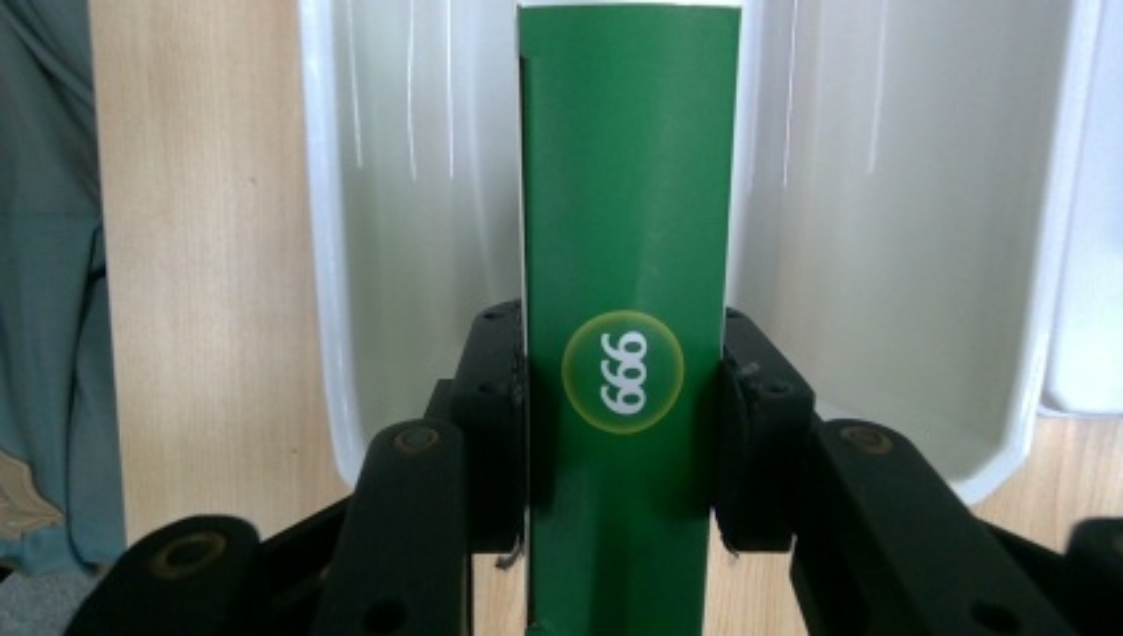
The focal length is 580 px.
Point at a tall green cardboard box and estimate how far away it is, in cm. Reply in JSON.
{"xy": [629, 62], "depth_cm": 7.2}
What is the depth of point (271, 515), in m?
0.273
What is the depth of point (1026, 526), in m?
0.300
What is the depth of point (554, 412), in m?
0.083
